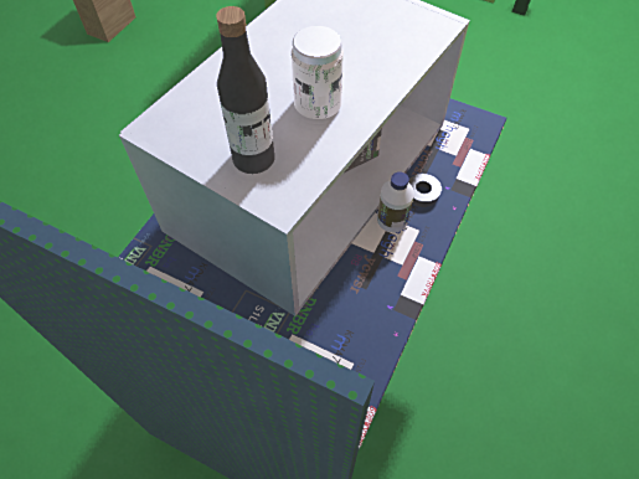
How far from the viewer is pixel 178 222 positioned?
3.094 feet

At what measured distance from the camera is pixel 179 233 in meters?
0.983

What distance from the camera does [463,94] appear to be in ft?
7.019

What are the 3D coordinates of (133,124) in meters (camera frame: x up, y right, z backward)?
(0.169, -0.274, -0.827)

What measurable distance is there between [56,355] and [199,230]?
3.083ft

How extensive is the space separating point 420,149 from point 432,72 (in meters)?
0.149

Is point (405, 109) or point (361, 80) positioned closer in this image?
point (361, 80)

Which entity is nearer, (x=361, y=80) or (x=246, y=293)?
(x=361, y=80)

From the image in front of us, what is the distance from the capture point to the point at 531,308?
165.6 cm

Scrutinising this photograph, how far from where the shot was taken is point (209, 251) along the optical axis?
0.956 m

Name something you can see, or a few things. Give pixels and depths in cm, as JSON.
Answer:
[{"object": "jar", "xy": [317, 72], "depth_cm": 74.9}, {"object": "bottle", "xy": [395, 202], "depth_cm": 95.3}]

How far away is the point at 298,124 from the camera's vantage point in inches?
32.50

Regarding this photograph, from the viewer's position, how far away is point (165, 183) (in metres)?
0.844

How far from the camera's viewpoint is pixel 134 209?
1.861 metres

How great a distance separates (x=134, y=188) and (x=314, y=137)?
4.132 ft

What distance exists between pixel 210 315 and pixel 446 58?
780 mm

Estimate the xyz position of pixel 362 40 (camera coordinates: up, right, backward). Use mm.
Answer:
(332, 72, -927)

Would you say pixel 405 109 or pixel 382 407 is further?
pixel 382 407
